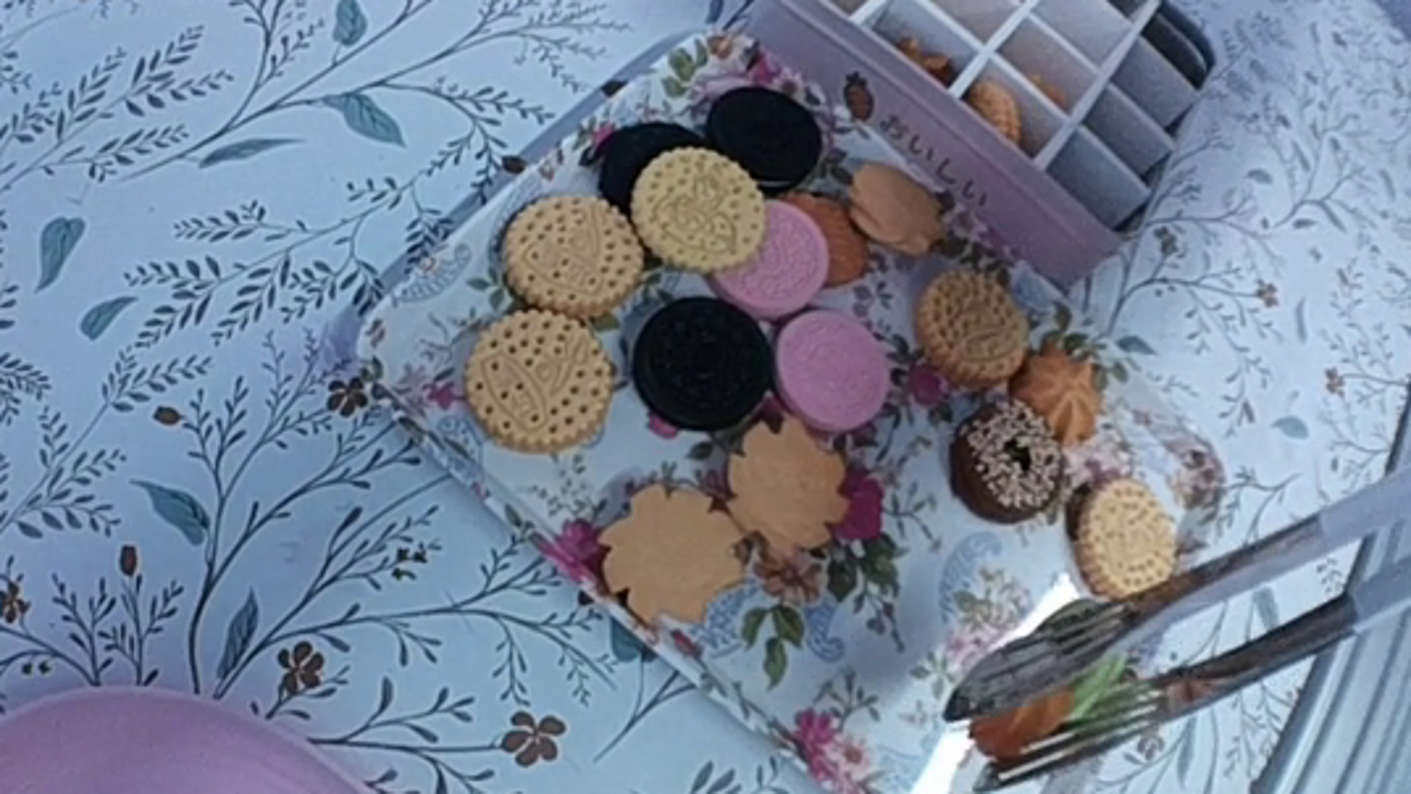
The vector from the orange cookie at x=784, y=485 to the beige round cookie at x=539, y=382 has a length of 0.085 m.
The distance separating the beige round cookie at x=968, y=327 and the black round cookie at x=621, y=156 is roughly 0.144 m.
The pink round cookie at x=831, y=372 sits 0.307 m from the camera.
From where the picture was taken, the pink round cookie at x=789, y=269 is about 0.311 m away.
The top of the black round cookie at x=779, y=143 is 0.015 m above the table.
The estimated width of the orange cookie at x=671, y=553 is 0.039 m.
